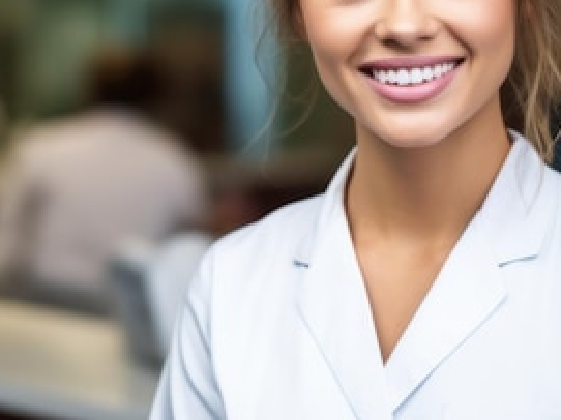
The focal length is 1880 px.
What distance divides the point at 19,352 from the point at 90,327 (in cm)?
42

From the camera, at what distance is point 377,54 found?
177 centimetres

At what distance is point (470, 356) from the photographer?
70.5 inches

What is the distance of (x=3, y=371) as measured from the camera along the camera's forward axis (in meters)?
3.31

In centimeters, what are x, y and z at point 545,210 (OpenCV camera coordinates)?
(26, 0, 185)

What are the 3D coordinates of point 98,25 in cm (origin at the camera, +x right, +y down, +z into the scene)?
(-88, -89, 910)

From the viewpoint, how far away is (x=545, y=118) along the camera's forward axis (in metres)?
1.96

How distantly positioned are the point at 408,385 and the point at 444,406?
40 millimetres

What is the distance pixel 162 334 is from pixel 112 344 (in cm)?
46

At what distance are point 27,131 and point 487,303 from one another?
707 cm

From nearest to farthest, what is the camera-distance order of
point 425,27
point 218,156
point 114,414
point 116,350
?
point 425,27
point 114,414
point 116,350
point 218,156

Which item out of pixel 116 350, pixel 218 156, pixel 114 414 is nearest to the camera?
pixel 114 414

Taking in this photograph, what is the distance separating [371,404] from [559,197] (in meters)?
0.28

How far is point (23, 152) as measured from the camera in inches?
226

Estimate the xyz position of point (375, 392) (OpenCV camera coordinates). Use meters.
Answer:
(0.09, 0.17, 1.80)

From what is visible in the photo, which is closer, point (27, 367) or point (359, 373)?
point (359, 373)

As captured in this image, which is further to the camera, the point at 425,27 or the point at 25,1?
the point at 25,1

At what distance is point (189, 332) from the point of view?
1.95 meters

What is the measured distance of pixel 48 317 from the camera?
4107 millimetres

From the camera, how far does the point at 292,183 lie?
8.14m

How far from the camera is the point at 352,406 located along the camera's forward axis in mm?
1808

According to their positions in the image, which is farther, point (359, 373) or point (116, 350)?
point (116, 350)

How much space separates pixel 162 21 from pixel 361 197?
7.04 metres
